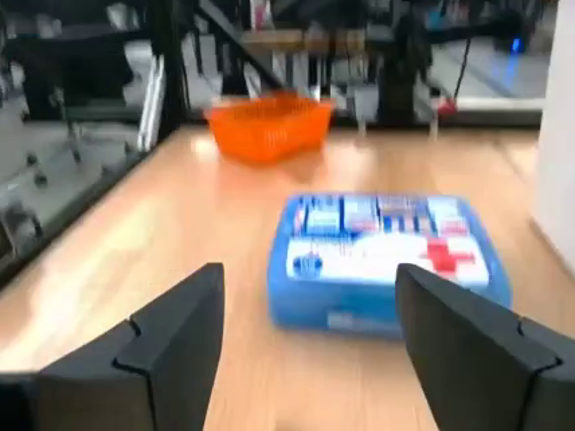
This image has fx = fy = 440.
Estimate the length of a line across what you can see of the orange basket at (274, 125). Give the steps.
Actual size ≈ 16.1 cm
Edge pixels: (215, 140), (329, 116)
Size in pixels = √((329 − 215)² + (140 − 116)²) = 116 px
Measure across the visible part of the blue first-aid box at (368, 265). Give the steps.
Actual size ≈ 15.3 cm
Edge pixels: (269, 263), (503, 268)
Size in pixels = √((503 − 269)² + (268 − 263)²) = 234 px
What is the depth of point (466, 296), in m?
0.085
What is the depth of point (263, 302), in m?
0.331
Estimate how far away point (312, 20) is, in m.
0.508
